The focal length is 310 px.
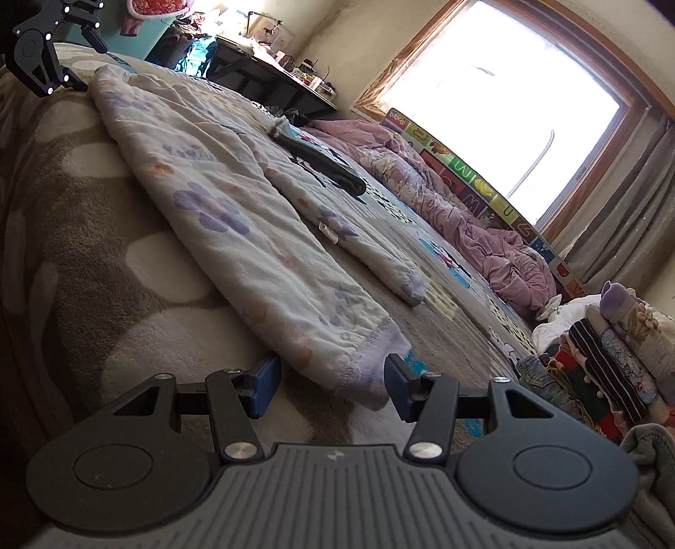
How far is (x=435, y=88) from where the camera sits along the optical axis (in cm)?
167.8

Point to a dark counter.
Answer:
(274, 76)

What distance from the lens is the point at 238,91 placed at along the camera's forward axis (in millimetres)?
1885

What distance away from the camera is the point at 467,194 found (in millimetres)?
1691

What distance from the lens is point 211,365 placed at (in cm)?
13.2

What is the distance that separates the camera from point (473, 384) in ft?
0.947

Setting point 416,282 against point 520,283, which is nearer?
point 416,282

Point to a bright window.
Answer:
(506,106)

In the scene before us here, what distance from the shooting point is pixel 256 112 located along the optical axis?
81.3 centimetres

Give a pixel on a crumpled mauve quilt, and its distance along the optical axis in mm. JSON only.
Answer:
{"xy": [464, 211], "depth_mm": 1589}

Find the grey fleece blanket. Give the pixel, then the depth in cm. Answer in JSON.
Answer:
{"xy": [85, 237], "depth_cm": 12.5}

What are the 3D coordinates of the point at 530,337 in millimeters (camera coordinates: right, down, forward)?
(750, 200, 1018)

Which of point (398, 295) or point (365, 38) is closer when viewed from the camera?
point (398, 295)

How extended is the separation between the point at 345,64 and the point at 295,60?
0.437m

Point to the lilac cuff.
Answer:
(371,359)

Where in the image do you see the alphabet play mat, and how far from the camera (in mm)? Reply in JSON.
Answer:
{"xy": [477, 178], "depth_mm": 1643}

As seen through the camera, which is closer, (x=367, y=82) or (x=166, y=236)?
(x=166, y=236)

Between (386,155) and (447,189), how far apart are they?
42.9cm

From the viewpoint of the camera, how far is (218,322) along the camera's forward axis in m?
0.154

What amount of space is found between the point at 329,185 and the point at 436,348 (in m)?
0.372

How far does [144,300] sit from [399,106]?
2111mm

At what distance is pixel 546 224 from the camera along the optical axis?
158.3 centimetres

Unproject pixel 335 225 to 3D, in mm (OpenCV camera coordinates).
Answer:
(2, -62, 325)
